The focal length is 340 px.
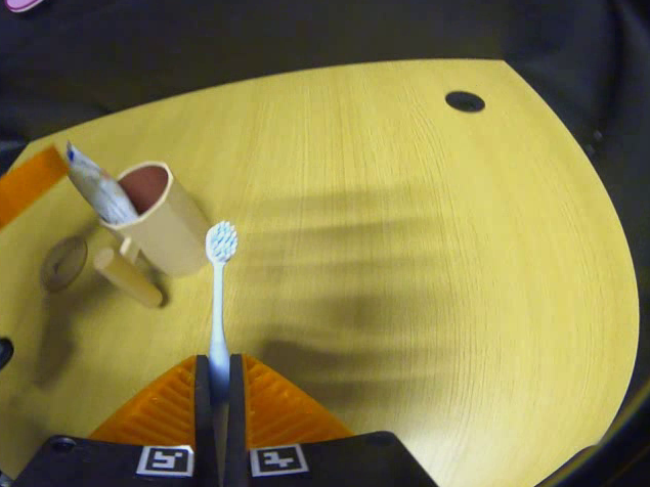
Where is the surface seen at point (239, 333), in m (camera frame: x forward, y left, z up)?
(0.254, 0.066, -0.084)

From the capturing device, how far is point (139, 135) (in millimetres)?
450

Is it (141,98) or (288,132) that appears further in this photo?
(141,98)

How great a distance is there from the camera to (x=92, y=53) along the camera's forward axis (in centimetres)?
34.2

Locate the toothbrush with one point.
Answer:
[218,302]

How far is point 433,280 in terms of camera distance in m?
0.257

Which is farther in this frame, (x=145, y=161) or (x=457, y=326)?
(x=145, y=161)

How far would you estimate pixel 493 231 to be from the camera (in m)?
0.270

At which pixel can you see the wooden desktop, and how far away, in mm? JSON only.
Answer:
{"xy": [429, 249], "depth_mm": 272}

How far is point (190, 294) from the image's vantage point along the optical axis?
11.04 inches

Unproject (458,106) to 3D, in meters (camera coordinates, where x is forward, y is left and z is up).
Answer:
(0.363, -0.183, 0.182)

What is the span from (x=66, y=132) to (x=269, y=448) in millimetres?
807

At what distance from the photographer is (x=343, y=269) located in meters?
0.274

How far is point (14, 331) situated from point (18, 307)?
0.141 feet

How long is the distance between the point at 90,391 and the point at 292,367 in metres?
0.198

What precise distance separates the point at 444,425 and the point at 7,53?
789 millimetres

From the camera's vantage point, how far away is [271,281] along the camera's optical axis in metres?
0.277

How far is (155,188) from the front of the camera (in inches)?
10.65

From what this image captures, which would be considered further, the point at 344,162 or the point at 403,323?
the point at 344,162
